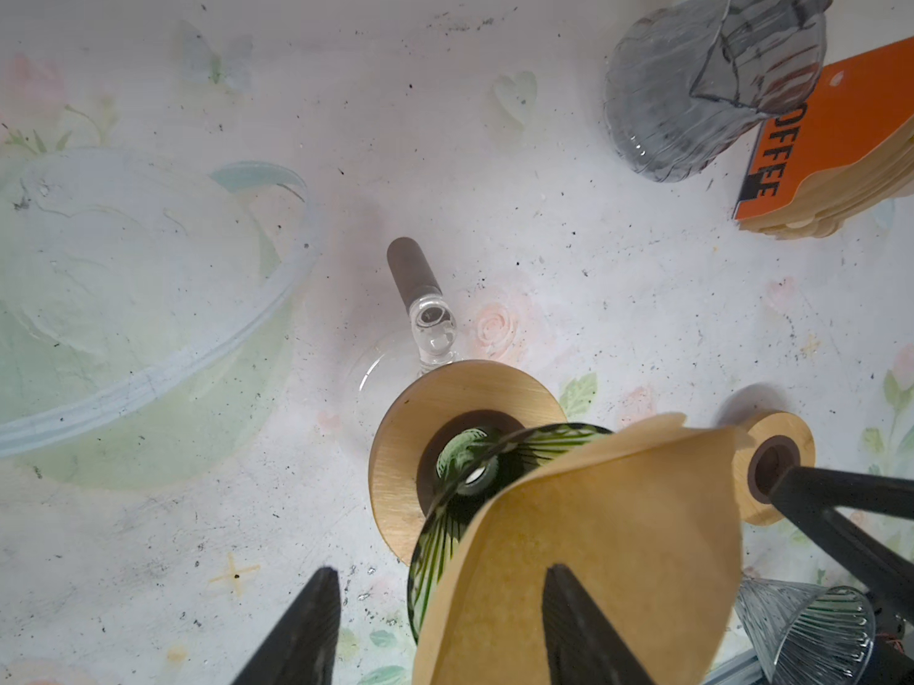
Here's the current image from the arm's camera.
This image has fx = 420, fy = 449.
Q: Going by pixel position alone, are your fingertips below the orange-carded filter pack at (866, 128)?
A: Yes
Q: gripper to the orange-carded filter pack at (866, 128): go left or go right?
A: Right
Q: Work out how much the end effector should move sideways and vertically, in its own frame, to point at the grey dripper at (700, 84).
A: 147 millimeters to the right and 111 millimeters up
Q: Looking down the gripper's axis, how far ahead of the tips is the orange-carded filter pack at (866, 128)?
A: 251 millimeters
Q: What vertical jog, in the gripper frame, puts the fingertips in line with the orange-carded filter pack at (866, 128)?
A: 90 millimeters up
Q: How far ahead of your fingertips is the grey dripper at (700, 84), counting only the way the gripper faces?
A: 208 millimeters
